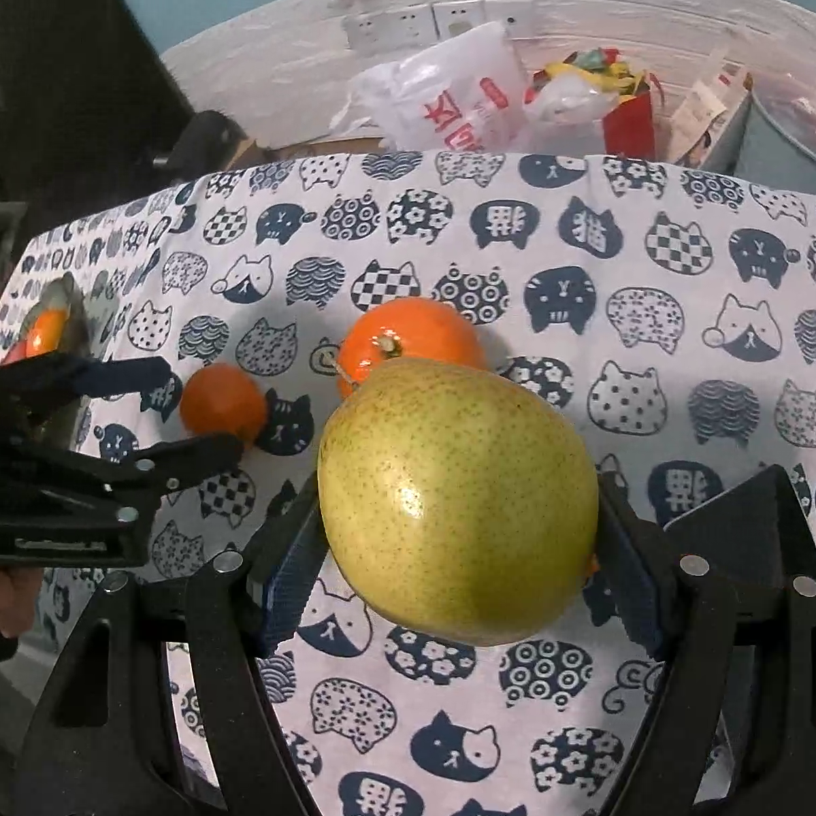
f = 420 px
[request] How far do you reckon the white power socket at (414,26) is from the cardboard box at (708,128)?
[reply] 0.514 m
